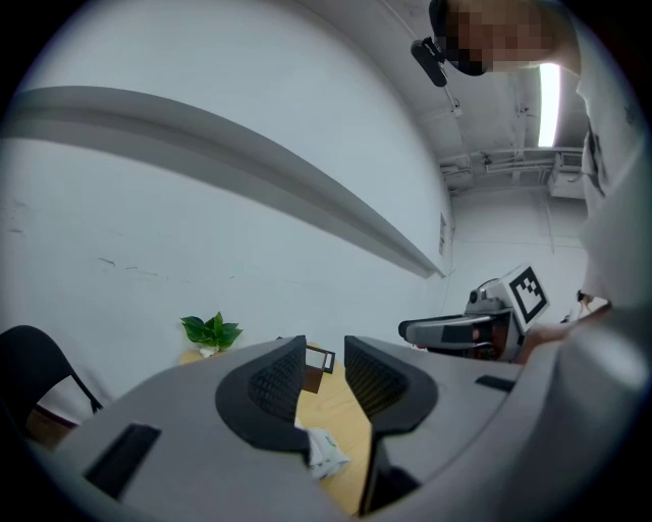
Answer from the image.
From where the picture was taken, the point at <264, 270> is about 23.4 inches away.
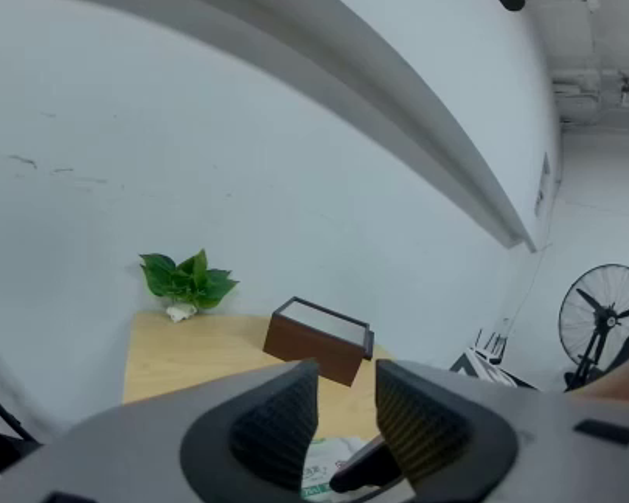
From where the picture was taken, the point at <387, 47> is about 17.1 inches away.
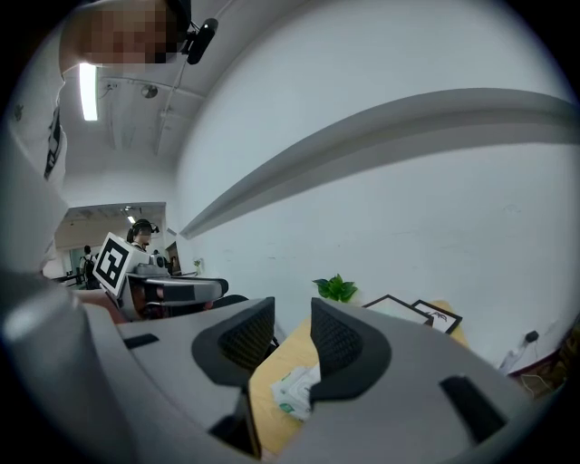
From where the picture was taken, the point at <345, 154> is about 21.8 inches away.
